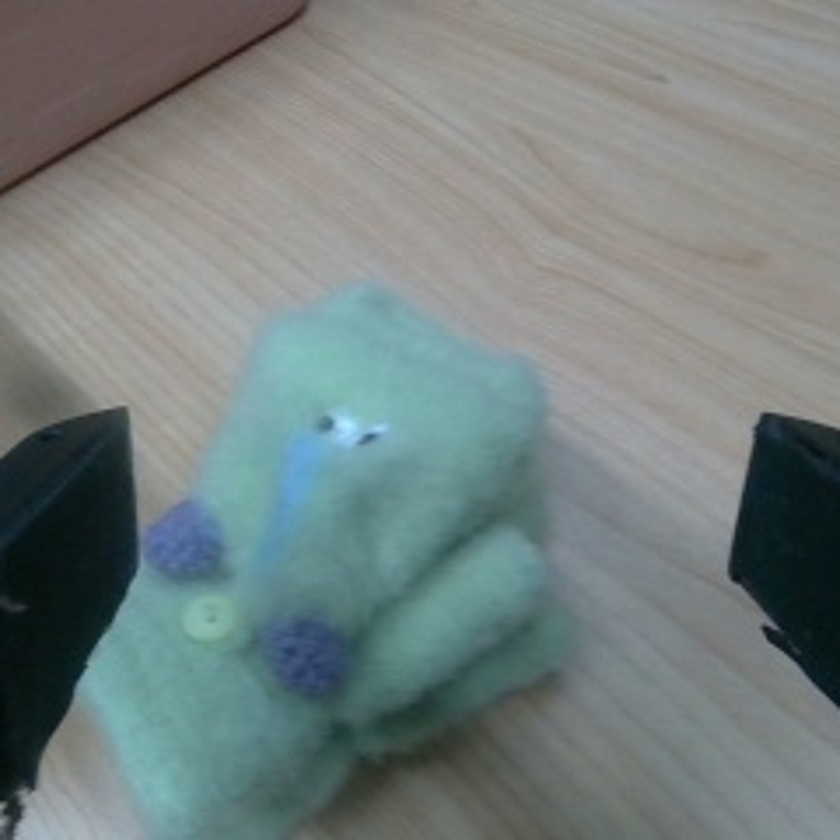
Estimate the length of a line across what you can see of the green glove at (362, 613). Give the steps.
Actual size: about 7.9 cm
Edges: (175, 505), (502, 694)
Apparent size = sqrt((502 - 175)^2 + (694 - 505)^2) = 378 px
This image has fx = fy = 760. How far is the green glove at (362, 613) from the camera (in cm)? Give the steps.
Depth = focal length * actual size / apparent size = 760 * 7.9 / 378 = 15.9 cm
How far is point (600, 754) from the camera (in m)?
0.160
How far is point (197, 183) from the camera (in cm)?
27.8
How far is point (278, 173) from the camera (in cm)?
27.7
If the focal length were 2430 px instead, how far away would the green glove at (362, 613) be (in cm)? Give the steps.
Depth = focal length * actual size / apparent size = 2430 * 7.9 / 378 = 50.8 cm
